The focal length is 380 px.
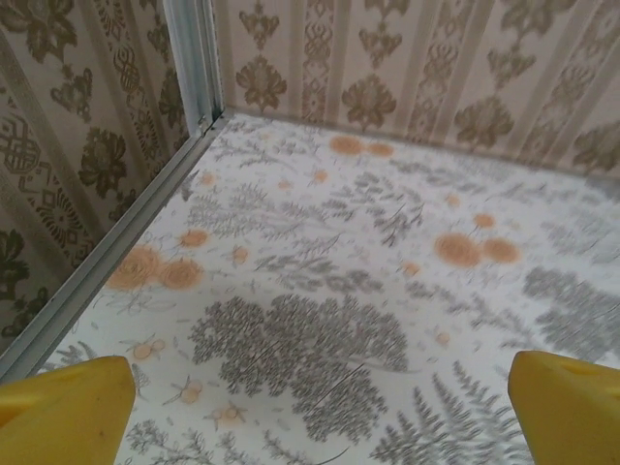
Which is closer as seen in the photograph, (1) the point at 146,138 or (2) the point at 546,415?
(2) the point at 546,415

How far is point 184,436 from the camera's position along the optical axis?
22.6cm

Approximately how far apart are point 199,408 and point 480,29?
43.5 centimetres

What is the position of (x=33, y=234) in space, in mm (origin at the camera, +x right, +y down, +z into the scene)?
(-233, 1, 310)

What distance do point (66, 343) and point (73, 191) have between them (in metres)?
0.149

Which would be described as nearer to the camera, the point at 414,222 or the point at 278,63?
the point at 414,222

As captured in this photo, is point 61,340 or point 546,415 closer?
point 546,415

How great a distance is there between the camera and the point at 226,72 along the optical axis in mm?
493

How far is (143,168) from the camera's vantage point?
1.444 ft

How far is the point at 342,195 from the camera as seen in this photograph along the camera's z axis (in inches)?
15.17

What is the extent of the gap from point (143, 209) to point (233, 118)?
0.172 meters

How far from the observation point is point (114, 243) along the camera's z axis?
1.102ft

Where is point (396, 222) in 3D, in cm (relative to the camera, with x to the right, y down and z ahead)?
(8.0, -1.0, 36.3)

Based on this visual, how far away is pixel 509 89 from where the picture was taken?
1.391ft

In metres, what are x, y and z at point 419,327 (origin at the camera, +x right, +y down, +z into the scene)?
(0.081, 0.072, 0.286)

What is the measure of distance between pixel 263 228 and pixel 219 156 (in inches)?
4.76

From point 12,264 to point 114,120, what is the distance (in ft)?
0.537

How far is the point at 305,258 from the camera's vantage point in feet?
1.070

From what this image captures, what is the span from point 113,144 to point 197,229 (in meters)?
0.137

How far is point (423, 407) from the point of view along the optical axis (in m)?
0.246

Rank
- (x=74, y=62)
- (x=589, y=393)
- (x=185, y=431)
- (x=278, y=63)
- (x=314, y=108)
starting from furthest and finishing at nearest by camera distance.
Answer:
(x=314, y=108) → (x=278, y=63) → (x=74, y=62) → (x=185, y=431) → (x=589, y=393)

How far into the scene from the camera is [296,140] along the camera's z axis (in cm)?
44.7

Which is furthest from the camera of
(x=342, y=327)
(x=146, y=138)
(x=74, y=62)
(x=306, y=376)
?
(x=146, y=138)
